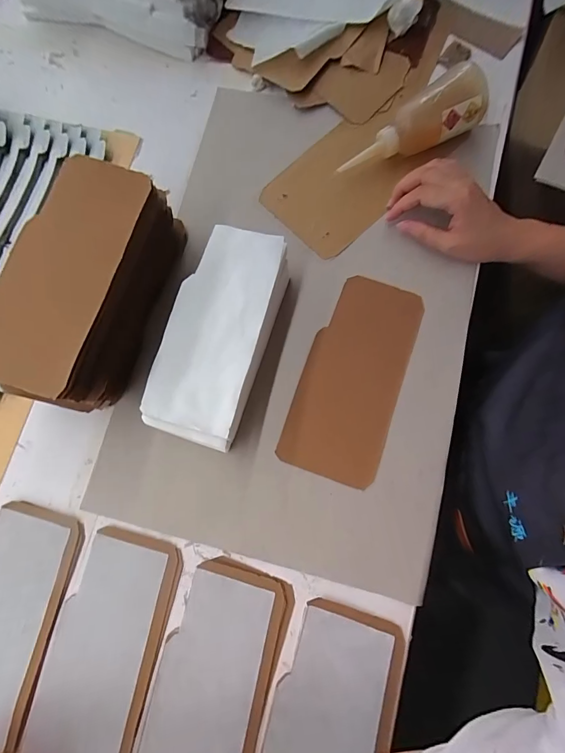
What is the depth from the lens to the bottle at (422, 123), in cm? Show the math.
Edges: (339, 173), (478, 65)
True span parallel to the image plane ≈ 20.9 cm
Span in the image = √((478 − 339)² + (173 − 65)²) = 176 px
Focal length ≈ 370 px
Depth = focal length × true span ÷ span in the image = 370 × 20.9 ÷ 176 = 43.9 cm
